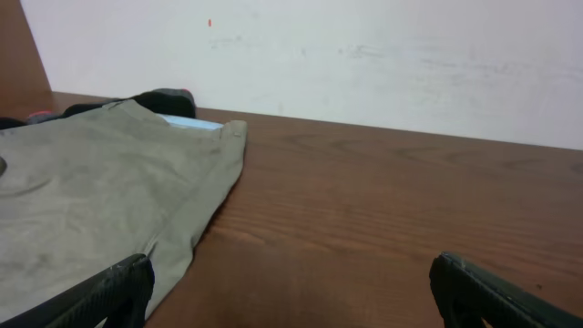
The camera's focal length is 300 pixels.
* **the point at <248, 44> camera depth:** 55.3 cm
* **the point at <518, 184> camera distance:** 48.2 cm
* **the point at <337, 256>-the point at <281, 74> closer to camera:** the point at <337, 256>
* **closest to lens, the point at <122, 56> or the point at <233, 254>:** the point at <233, 254>
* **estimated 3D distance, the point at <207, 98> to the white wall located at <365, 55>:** 32.8 cm
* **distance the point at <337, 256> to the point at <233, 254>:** 11.0 cm
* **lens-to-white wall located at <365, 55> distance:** 55.0 cm
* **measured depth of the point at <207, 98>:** 61.5 cm
